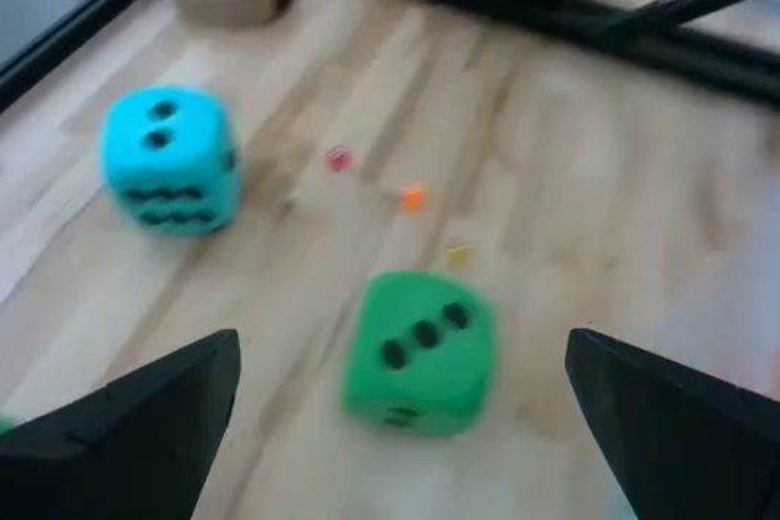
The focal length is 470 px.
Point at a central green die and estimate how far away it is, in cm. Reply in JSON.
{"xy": [421, 351], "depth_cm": 25.0}
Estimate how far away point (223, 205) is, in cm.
34.2
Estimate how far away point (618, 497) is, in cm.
29.4
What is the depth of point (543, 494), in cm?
29.2
